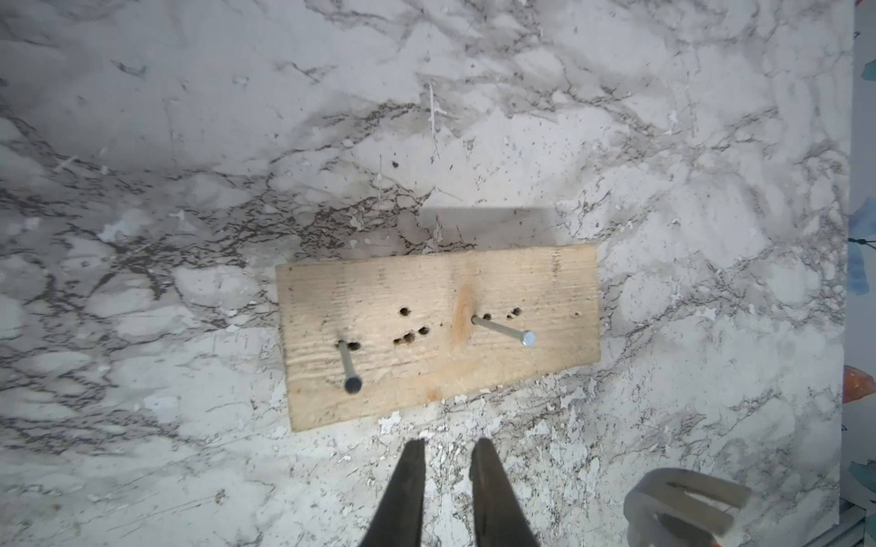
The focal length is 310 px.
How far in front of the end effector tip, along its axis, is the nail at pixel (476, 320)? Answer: 8.9 cm
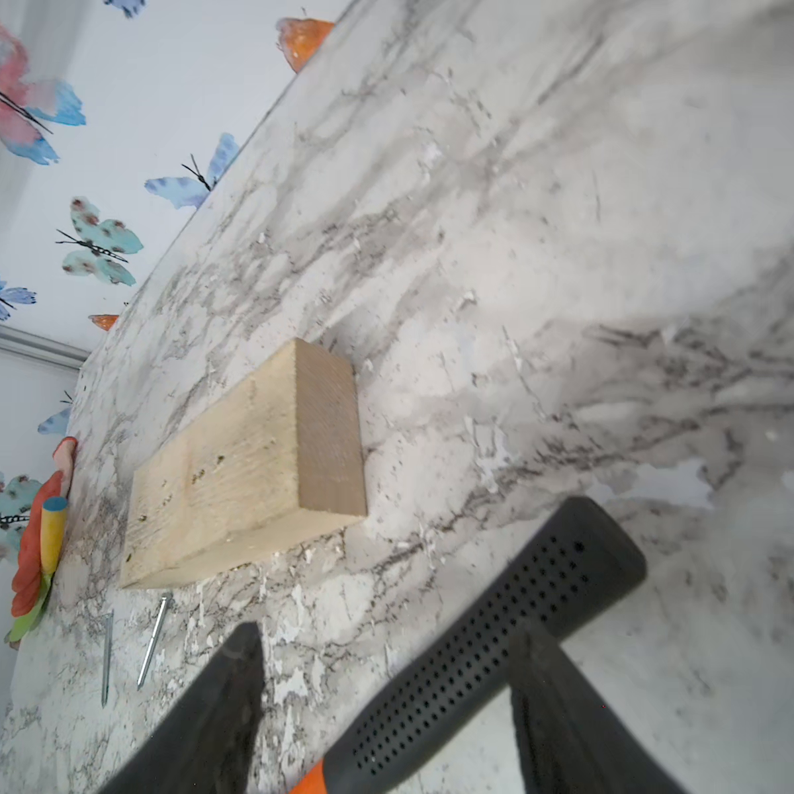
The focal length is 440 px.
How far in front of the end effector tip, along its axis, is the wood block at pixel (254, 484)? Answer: 10.7 cm
